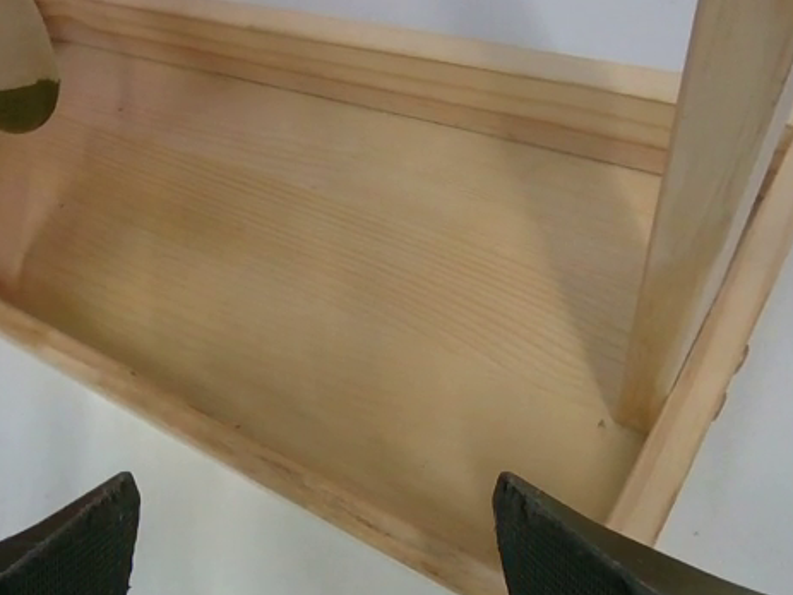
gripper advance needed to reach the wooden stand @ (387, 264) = 19 cm
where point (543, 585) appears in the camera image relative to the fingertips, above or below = Below
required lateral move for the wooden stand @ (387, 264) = Right
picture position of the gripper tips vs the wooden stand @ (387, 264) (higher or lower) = Lower
